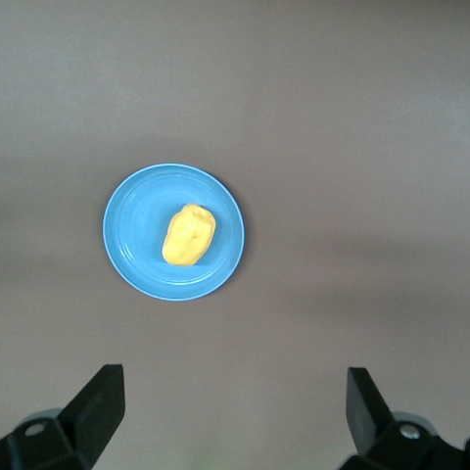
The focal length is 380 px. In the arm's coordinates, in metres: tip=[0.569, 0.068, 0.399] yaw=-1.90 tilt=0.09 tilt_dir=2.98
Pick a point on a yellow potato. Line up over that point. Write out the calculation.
Yellow potato: pixel (193, 225)
Where the gripper would land: (249, 222)
Offset right in the picture ~ -0.074 m
Offset up in the picture ~ 0.006 m
Picture right, in the arm's axes = (cos(yaw), sin(yaw)) = (cos(-1.90), sin(-1.90)) = (-0.323, -0.946)
Picture up, in the arm's axes = (-sin(yaw), cos(yaw)) = (0.946, -0.323)
Move = offset right * picture right + offset up * picture up = -0.074 * (-0.323, -0.946) + 0.006 * (0.946, -0.323) = (0.030, 0.068) m
Goal = tip + move = (0.569, 0.068) + (0.030, 0.068) = (0.599, 0.136) m
Distance to move = sqrt(0.030**2 + 0.068**2) = 0.074 m
Lined up to begin with (within 0.02 m)? 0.074 >= 0.02, so no
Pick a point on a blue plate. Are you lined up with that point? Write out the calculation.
Blue plate: pixel (142, 206)
Where the gripper would land: (249, 222)
Offset right in the picture ~ -0.152 m
Offset up in the picture ~ 0.028 m
Picture right, in the arm's axes = (cos(yaw), sin(yaw)) = (cos(-1.90), sin(-1.90)) = (-0.323, -0.946)
Picture up, in the arm's axes = (-sin(yaw), cos(yaw)) = (0.946, -0.323)
Move = offset right * picture right + offset up * picture up = -0.152 * (-0.323, -0.946) + 0.028 * (0.946, -0.323) = (0.076, 0.135) m
Goal = tip + move = (0.569, 0.068) + (0.076, 0.135) = (0.645, 0.203) m
Distance to move = sqrt(0.076**2 + 0.135**2) = 0.155 m
Lined up (within 0.02 m)? 0.155 >= 0.02, so no
